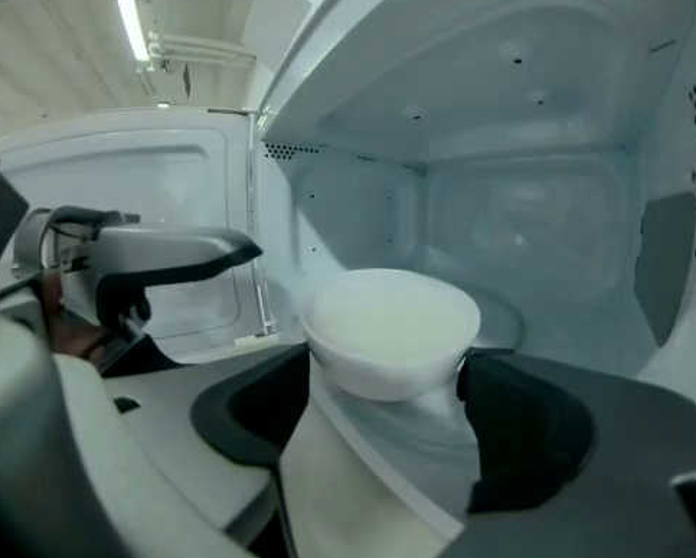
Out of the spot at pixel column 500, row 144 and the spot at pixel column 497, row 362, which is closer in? spot at pixel column 497, row 362
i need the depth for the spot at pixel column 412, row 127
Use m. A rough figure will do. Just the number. 0.18
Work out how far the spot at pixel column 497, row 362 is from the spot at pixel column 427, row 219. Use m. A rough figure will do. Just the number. 0.30
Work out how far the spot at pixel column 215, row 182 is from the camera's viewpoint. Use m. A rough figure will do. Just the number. 0.18
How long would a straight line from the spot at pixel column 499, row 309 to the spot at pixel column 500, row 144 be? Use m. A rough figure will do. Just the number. 0.18
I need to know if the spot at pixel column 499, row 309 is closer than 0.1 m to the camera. No
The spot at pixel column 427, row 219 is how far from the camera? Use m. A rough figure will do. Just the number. 0.32
